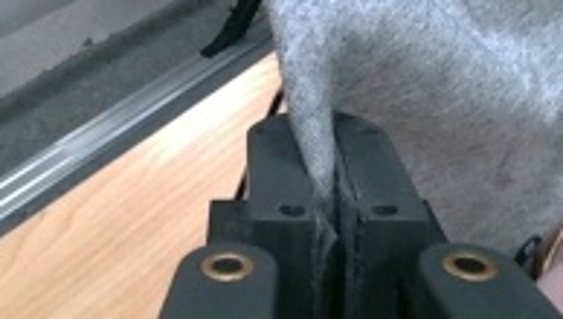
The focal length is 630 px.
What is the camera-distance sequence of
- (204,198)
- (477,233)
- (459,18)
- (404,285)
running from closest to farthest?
(404,285) < (459,18) < (477,233) < (204,198)

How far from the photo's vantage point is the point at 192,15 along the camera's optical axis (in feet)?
5.11

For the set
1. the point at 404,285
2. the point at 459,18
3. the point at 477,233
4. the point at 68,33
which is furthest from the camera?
the point at 68,33

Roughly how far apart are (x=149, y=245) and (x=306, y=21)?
1.004 feet

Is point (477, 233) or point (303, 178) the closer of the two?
point (303, 178)

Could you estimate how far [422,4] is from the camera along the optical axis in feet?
0.41

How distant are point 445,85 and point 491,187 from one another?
0.152 feet

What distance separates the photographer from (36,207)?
3.765 ft

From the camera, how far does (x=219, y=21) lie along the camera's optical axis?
60.77 inches

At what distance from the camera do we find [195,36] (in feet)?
4.92

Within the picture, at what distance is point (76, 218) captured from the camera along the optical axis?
39.5 centimetres

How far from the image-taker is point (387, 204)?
0.274ft

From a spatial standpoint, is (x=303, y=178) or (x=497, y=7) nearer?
(x=303, y=178)

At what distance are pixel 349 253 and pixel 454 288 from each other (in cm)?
1.9

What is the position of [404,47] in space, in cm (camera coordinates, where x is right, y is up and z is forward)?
(2.3, 2.1, 12.0)

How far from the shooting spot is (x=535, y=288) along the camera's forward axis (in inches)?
2.72

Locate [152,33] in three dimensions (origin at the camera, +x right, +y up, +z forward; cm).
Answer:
(-31.6, 30.8, 150.7)

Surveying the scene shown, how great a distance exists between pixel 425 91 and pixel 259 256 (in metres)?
0.07

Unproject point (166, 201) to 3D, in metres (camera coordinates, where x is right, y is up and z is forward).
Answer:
(-0.074, -0.027, 0.404)

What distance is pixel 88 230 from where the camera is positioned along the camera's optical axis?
0.39m

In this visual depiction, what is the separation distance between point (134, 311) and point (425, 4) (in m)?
0.28

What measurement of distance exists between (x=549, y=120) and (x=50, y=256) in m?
0.30

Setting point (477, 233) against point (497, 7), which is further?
point (477, 233)
